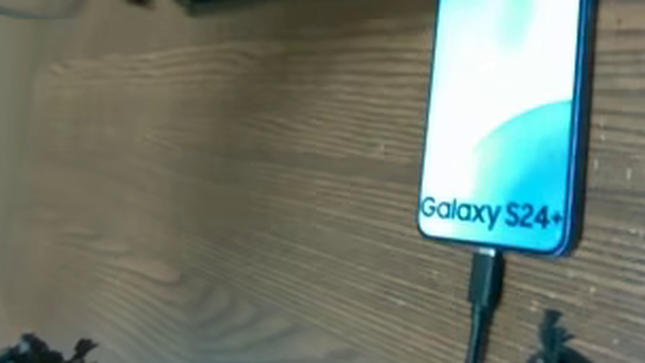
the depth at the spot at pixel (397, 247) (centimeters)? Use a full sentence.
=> The spot at pixel (397, 247) has a depth from the camera of 32.5cm.
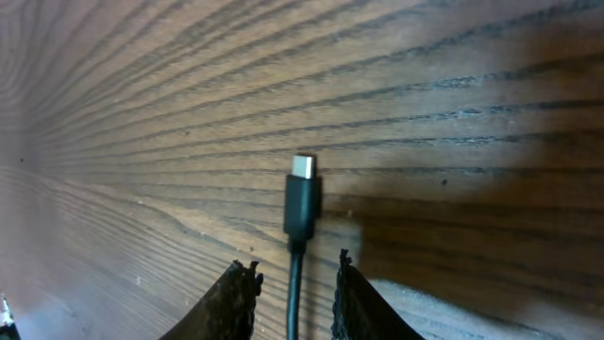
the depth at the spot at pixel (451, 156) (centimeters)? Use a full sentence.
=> The spot at pixel (451, 156) has a depth from the camera of 7.8cm.
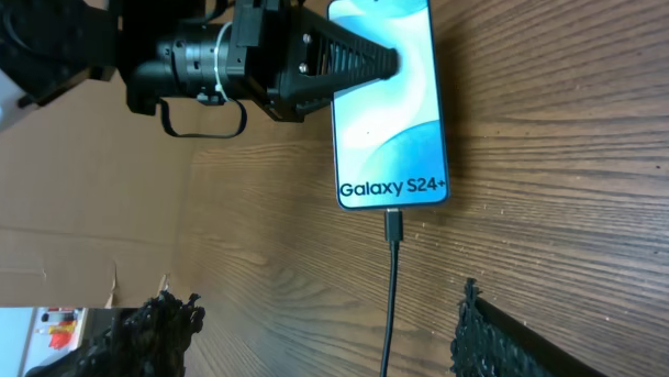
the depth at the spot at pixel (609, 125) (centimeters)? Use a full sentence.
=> The spot at pixel (609, 125) has a depth from the camera of 20.2cm.
